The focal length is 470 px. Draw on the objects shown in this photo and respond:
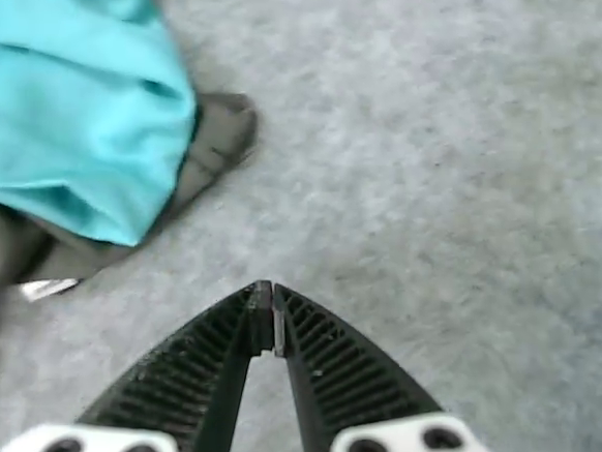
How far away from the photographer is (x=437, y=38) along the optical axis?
14.8 centimetres

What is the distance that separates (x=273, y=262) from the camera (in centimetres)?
14.7

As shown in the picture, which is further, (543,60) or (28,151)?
(543,60)

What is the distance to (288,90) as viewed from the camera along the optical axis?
0.479 feet

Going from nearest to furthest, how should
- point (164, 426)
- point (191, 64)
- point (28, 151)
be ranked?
point (164, 426) < point (28, 151) < point (191, 64)

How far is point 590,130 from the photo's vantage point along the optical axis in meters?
0.151

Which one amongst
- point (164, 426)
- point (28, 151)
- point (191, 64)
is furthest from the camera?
point (191, 64)

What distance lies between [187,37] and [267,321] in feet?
0.296

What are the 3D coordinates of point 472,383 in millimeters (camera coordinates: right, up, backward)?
(54, -49, -151)

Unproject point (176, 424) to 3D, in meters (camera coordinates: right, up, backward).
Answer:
(-0.021, -0.034, -0.081)

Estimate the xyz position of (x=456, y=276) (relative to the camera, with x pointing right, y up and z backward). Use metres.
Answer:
(0.049, -0.016, -0.150)

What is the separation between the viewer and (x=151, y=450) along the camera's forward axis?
73 millimetres

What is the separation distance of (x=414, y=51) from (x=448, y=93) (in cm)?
1.7

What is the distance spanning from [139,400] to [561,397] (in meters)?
0.132

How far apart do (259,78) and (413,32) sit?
5.0cm

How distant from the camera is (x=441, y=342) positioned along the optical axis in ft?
0.494

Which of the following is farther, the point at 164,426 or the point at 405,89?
the point at 405,89

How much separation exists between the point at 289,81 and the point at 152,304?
0.081m

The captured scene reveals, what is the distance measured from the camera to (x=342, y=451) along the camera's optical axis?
73 millimetres

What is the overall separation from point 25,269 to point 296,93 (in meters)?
0.093

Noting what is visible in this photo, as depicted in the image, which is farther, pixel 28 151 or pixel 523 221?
pixel 523 221

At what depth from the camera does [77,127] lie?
0.126 metres

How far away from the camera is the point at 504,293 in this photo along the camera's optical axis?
151 mm
